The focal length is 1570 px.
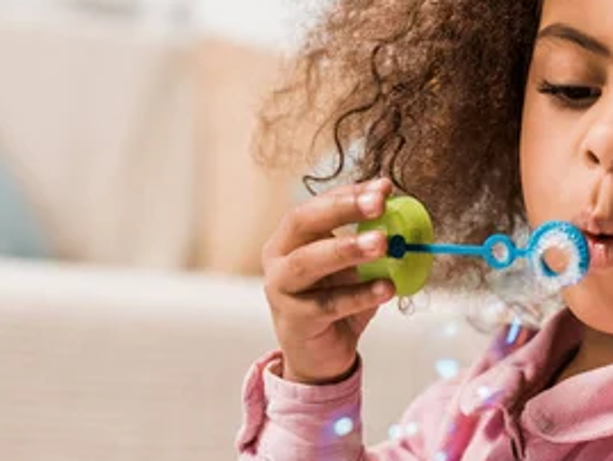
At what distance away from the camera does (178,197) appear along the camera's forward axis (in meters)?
2.12

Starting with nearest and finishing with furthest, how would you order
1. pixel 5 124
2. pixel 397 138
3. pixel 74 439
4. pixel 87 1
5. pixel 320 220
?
pixel 320 220 → pixel 397 138 → pixel 74 439 → pixel 5 124 → pixel 87 1

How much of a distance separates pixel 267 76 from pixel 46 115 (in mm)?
295

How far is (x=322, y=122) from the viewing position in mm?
877

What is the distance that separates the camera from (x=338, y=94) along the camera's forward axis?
2.87 ft

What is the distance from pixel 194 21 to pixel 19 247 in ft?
5.17

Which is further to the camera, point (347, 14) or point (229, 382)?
point (229, 382)

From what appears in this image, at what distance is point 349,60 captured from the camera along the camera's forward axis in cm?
85

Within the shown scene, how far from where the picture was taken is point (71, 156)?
2.08 meters

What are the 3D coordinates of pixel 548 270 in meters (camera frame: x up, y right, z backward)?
(-0.02, 0.11, -0.68)

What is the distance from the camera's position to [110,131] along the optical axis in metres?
2.12

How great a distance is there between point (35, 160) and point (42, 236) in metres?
0.10

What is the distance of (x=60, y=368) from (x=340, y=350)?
52 centimetres

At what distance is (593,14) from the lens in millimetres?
692

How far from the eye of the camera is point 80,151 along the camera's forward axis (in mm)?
2085

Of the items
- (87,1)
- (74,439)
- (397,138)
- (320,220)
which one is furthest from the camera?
(87,1)

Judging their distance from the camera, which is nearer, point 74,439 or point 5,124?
point 74,439

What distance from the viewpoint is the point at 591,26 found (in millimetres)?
691

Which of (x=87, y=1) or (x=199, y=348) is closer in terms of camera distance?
(x=199, y=348)

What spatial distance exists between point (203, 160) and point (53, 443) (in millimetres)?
967

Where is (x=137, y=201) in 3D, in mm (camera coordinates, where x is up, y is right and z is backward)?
(38, -224, -2102)

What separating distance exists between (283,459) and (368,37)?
23 centimetres

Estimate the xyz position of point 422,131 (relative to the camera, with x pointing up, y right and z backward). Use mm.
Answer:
(53, 62, -828)
